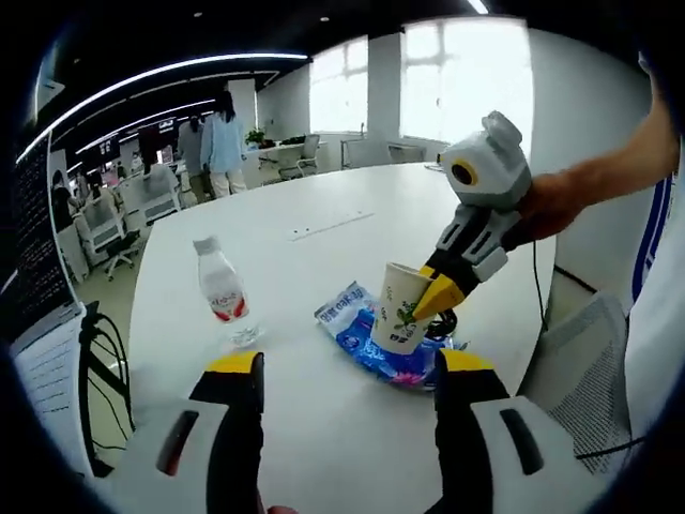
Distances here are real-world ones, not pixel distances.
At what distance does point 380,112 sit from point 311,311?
3.377 m

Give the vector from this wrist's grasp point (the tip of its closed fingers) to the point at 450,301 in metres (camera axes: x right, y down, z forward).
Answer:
(0.088, -0.011, 0.050)

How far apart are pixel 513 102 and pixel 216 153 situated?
125.98 inches

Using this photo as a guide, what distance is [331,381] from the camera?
253mm

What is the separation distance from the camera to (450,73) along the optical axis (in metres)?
1.848

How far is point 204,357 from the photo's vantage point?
0.263 meters

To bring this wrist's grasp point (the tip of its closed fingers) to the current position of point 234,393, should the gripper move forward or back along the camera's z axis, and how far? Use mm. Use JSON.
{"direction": "back", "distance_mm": 57}

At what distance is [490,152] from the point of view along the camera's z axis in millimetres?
142

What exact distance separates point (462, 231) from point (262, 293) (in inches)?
13.58

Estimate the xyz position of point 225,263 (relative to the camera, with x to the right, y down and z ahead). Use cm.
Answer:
(-14.4, 1.1, 23.5)

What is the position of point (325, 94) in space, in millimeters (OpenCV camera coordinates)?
(-447, -3108, 3595)

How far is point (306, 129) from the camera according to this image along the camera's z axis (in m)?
4.401

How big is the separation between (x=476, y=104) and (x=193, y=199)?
3727 millimetres

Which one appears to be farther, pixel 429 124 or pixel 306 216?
pixel 429 124

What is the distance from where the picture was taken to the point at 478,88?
5.576 ft

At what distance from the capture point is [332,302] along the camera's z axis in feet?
1.136

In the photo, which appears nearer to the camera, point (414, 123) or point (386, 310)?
point (386, 310)

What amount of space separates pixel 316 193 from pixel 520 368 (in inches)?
34.57

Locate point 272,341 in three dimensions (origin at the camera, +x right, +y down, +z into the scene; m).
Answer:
(-0.113, 0.128, 0.305)

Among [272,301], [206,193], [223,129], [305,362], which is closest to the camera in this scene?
[305,362]

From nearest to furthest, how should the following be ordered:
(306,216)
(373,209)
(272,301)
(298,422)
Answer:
(298,422) → (272,301) → (306,216) → (373,209)

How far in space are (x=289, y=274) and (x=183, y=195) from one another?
2947mm

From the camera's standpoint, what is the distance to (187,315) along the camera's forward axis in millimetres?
328

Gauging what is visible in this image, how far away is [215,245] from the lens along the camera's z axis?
0.220 metres

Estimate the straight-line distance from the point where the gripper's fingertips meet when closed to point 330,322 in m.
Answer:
0.205

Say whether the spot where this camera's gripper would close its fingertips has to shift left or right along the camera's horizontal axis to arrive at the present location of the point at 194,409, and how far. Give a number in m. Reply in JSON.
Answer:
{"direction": "left", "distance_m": 0.051}
